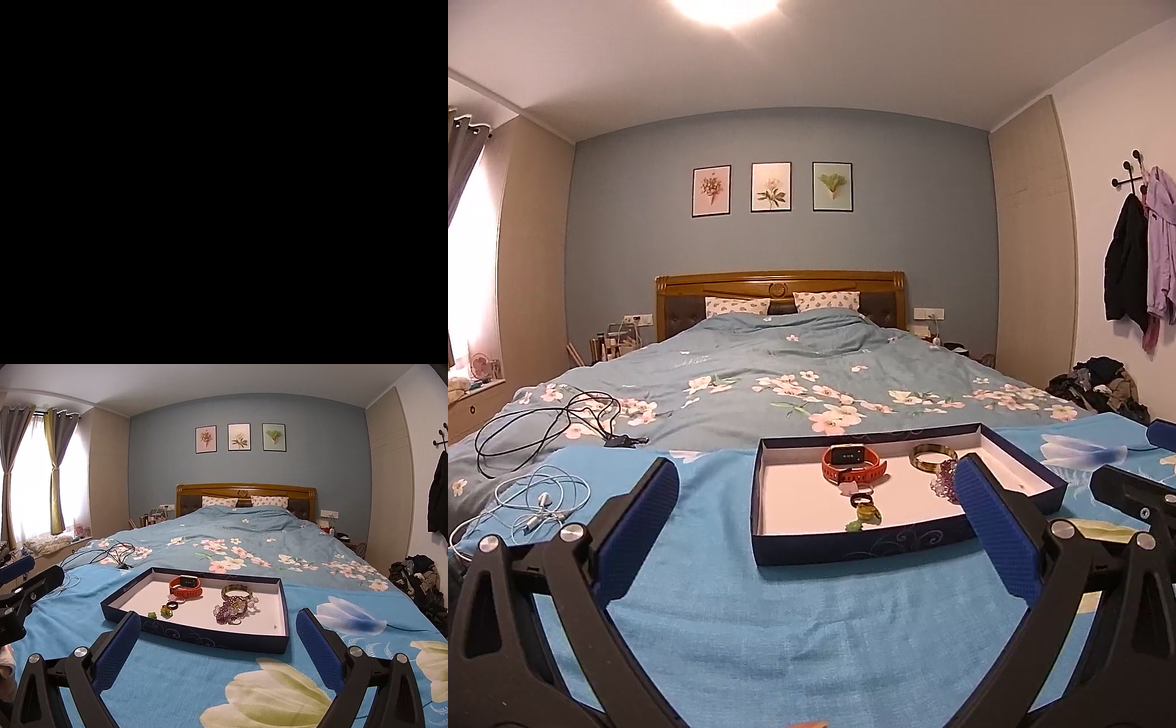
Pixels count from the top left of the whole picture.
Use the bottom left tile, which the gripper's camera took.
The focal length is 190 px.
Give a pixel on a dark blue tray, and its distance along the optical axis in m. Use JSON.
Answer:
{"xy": [210, 638], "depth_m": 0.229}

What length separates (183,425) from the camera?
2324 millimetres

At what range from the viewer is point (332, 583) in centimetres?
59.7

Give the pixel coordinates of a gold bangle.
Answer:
(237, 593)

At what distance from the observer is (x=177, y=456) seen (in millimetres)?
2463

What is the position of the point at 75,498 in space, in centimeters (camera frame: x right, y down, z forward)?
(-207.9, -72.3, 206.1)

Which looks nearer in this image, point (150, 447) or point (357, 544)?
point (357, 544)

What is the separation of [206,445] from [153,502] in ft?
3.78

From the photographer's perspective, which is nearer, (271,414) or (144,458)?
(271,414)

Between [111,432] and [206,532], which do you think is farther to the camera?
[111,432]

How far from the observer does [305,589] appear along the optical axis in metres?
0.38

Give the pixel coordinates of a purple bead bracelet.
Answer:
(234, 608)

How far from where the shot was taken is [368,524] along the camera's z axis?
6.764ft

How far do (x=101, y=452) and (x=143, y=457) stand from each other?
69.3 cm

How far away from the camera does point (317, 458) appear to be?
6.706 feet

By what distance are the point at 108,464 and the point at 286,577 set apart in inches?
110.99

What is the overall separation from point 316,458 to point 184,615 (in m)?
2.47

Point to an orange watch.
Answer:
[185, 586]

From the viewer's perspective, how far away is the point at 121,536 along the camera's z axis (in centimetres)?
122.7

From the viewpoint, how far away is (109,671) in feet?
0.20

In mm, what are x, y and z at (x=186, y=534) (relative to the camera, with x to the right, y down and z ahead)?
(-221, -71, 1114)
